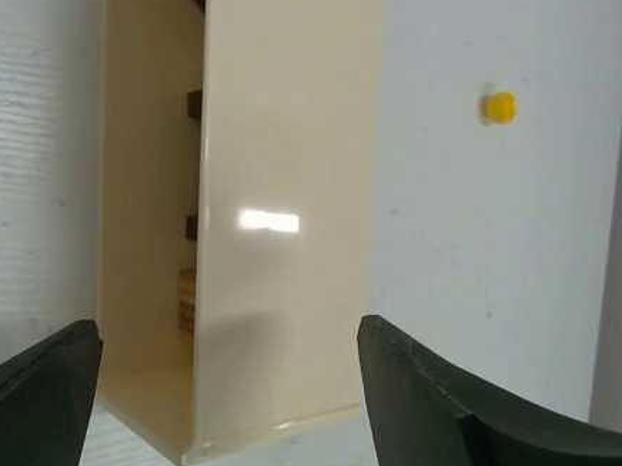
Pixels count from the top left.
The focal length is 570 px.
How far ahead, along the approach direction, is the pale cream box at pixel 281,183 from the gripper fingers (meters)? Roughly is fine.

0.04 m.

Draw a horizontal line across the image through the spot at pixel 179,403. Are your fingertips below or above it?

Above.

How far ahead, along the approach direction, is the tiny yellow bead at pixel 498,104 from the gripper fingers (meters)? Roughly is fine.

0.21 m.

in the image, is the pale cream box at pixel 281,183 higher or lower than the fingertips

Higher.

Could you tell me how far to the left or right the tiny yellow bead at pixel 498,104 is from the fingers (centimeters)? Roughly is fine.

16 cm to the right.

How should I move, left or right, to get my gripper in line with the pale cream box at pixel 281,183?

Right.

